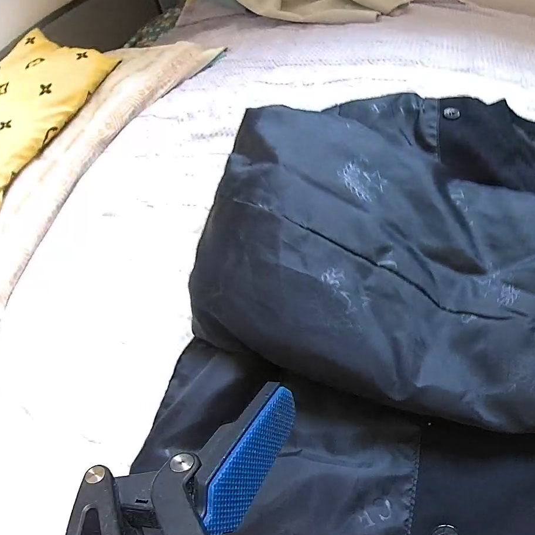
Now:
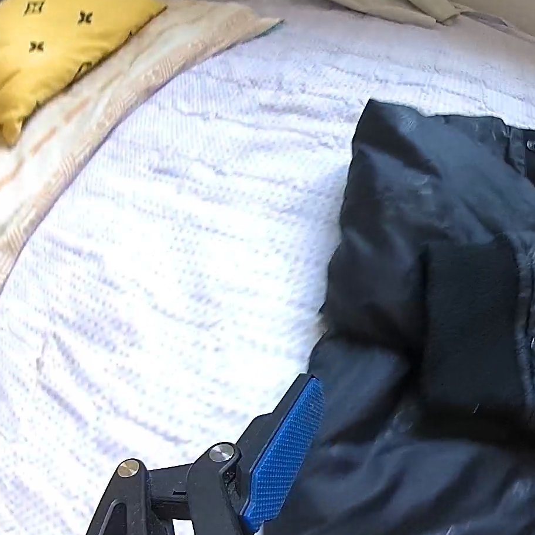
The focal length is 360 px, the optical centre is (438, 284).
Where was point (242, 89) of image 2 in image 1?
[180, 124]
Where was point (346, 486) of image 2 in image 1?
hidden
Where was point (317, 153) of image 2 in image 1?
hidden
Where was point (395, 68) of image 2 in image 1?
[324, 69]
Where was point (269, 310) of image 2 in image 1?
[166, 326]
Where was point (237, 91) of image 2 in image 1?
[176, 126]
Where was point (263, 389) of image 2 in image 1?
[154, 397]
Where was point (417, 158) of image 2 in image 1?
[267, 156]
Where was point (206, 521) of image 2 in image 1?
on the gripper
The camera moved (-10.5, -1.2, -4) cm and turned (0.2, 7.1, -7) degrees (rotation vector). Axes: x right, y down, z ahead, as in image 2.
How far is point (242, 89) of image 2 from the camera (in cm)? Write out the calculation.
Match in image 1: (180, 124)
Lens distortion: too large to triangulate
Depth ≈ 33.1 cm
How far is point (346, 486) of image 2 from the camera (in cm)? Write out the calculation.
Match in image 1: hidden, so can't triangulate
Depth ≈ 14.2 cm
